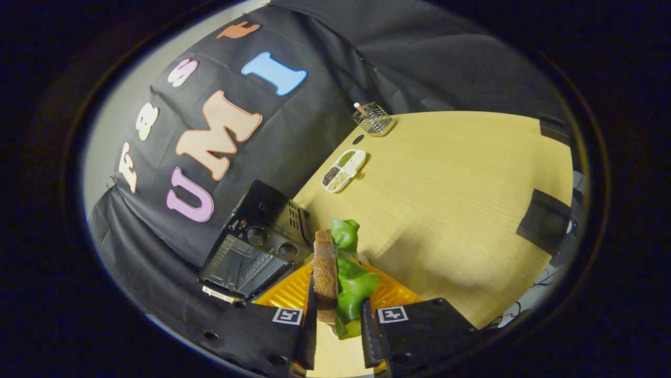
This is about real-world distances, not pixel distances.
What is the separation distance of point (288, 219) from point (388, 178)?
0.237 meters

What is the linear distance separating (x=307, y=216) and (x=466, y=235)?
1.402 ft

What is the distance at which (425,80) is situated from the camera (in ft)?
1.574

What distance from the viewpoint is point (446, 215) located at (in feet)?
0.655

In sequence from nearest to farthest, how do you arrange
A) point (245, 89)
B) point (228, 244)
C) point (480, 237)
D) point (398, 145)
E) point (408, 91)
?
point (480, 237) → point (228, 244) → point (398, 145) → point (245, 89) → point (408, 91)

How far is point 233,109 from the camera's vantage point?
1.664ft

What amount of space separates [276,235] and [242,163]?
503 mm

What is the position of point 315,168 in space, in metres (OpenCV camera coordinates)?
(-0.103, -0.134, 0.714)

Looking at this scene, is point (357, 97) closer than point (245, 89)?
No

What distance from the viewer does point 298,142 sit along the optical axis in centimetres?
64.6

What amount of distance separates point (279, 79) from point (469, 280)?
0.833 meters

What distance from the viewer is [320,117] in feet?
2.052

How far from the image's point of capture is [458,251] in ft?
0.505

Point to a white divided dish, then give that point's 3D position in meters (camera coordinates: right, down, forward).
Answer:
(343, 170), at (0.011, -0.078, 0.462)

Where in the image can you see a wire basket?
[372, 118]

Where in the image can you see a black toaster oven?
(256, 244)

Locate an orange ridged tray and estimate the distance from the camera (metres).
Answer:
[289,294], 0.087 metres

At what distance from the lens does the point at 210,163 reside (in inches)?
22.44

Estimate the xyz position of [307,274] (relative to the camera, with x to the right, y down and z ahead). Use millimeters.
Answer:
(-23, 66, 113)

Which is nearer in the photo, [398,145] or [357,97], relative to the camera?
[398,145]

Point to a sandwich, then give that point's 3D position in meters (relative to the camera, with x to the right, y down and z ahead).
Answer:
[341,273], at (0.001, 0.056, 0.098)

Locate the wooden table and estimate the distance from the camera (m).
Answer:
[451,210], 0.198 m

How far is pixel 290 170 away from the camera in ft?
2.260
